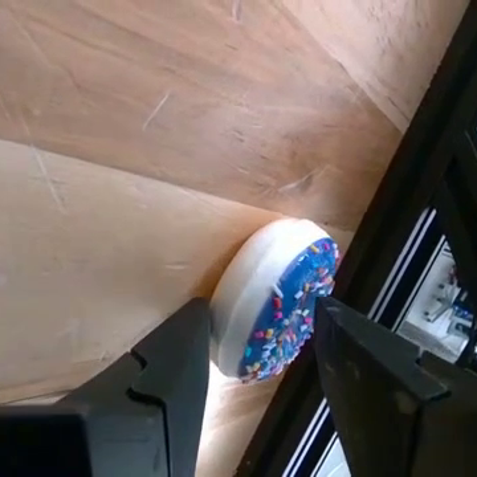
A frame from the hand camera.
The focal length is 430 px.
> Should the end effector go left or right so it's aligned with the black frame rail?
right
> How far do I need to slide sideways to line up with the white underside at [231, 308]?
left 0.9 centimeters
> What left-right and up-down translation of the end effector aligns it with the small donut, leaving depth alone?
right 0.2 centimeters / up 0.7 centimeters
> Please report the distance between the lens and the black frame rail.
~18.4 centimeters
